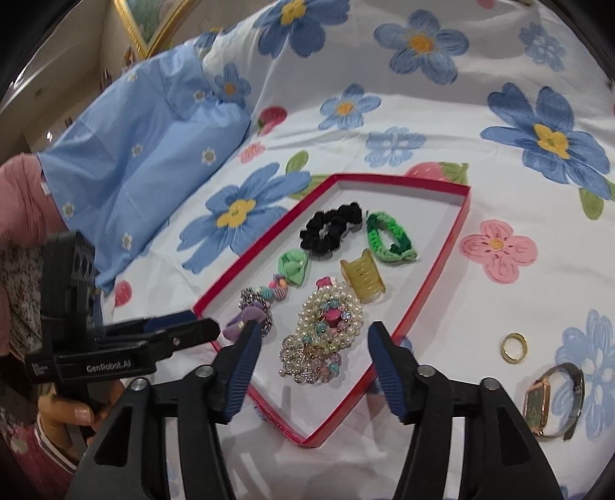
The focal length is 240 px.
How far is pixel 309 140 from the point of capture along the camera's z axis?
46.2 cm

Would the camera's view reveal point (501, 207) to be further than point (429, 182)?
No

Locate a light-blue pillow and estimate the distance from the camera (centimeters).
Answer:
(146,153), 55.7 centimeters

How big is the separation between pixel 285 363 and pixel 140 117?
86.2 centimetres

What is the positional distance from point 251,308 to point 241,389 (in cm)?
14.5

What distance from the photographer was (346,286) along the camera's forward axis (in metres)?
0.223

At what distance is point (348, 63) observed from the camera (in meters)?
0.361

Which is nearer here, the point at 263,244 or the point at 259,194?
the point at 263,244

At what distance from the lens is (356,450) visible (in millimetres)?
119

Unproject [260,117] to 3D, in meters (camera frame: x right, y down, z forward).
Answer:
(-0.151, -0.425, 0.582)

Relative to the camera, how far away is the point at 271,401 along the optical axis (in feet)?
0.558

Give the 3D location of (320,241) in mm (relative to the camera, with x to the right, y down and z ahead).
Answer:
(9, -25, 265)

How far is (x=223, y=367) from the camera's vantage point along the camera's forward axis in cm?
8.0

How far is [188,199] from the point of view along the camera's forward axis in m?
0.548

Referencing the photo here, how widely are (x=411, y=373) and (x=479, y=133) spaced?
0.408 metres

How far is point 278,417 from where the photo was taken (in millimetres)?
143

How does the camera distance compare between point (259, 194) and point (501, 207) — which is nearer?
point (501, 207)

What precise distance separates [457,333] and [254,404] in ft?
0.542
